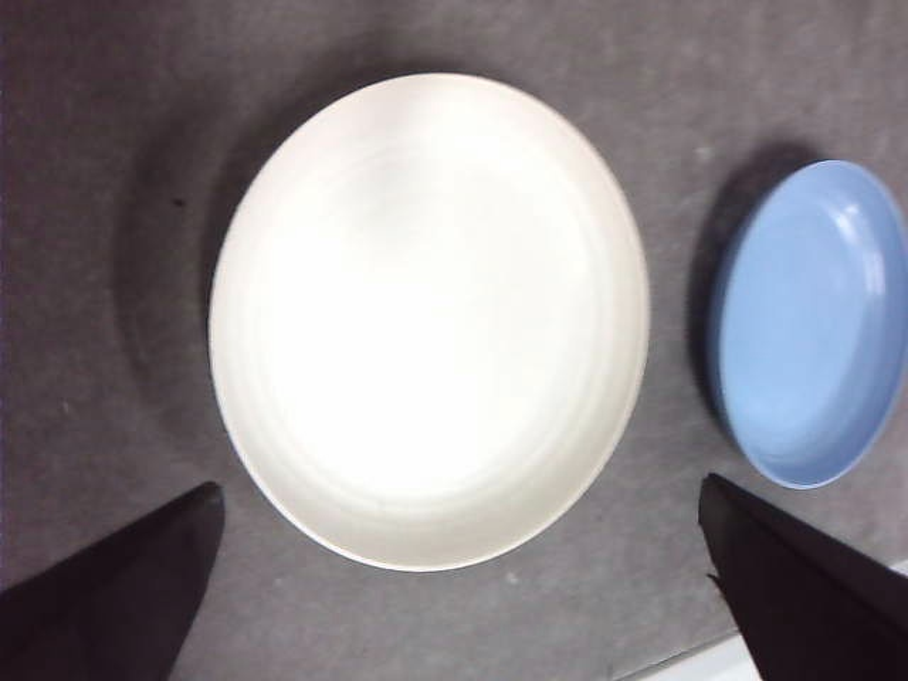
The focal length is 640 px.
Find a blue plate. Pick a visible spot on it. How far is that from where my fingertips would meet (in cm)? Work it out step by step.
Where the fingertips would meet: pixel (470, 495), depth ≈ 12.3 cm
Blue plate: pixel (809, 334), depth ≈ 41.6 cm
Forward = object depth − fingertip depth = 41.6 − 12.3 = 29.3 cm
Right of the fingertips ≈ 22.0 cm
Down from the fingertips ≈ -3.4 cm
Straight-line distance = √(forward² + right² + down²) = √(29.3² + 22.0² + (-3.4)²) = 36.8 cm
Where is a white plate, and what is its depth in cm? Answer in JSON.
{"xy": [430, 305], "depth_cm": 28.5}
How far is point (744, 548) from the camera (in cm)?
10.4
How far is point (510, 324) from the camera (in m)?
0.31
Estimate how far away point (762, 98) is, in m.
0.38
